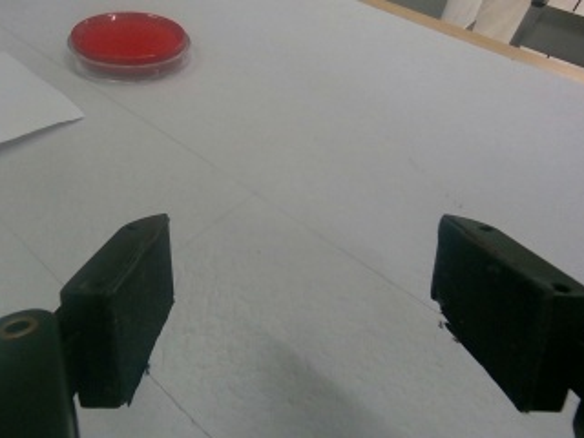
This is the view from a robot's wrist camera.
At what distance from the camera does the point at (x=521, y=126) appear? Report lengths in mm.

279 millimeters

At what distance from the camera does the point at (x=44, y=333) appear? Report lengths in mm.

59 millimeters

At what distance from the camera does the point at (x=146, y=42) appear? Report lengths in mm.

260 millimeters

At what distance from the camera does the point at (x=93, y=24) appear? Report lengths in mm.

265 millimeters

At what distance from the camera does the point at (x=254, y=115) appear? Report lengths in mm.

241 millimeters

